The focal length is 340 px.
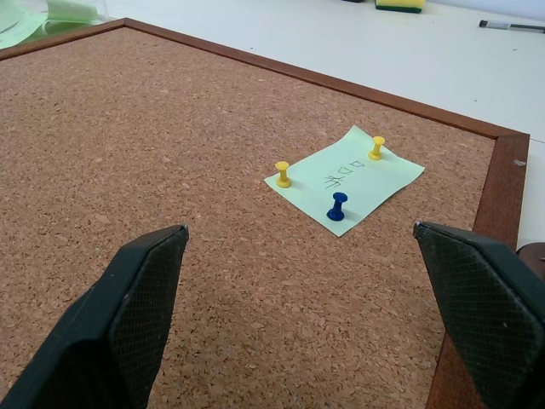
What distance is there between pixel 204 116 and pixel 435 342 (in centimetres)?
17.8

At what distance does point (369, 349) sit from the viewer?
111 millimetres

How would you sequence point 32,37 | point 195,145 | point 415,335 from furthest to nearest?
point 32,37
point 195,145
point 415,335

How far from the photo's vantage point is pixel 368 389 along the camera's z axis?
102 millimetres

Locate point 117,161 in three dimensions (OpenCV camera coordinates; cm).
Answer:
(-8.1, -2.4, 17.9)

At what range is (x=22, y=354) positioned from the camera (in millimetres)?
105

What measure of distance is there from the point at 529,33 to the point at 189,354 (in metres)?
0.55

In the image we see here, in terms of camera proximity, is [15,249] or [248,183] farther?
[248,183]

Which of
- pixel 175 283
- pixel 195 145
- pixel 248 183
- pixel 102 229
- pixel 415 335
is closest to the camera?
pixel 175 283

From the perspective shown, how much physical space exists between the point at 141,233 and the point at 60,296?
38mm

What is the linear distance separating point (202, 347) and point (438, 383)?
75 mm

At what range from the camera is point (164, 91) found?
0.791 feet

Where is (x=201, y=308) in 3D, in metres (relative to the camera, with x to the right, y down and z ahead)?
(-0.024, 0.037, 0.119)

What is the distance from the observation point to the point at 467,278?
2.97 inches

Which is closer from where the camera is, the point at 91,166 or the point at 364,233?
the point at 364,233

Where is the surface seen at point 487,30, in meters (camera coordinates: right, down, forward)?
(0.283, -0.227, 0.427)

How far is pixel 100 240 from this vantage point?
0.14 meters

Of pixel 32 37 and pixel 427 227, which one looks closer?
pixel 427 227

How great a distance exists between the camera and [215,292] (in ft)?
0.41

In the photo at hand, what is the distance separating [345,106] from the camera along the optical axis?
0.24m

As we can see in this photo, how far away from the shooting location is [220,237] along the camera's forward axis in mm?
144

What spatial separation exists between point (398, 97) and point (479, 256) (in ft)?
0.67

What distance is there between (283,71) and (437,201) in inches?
6.67
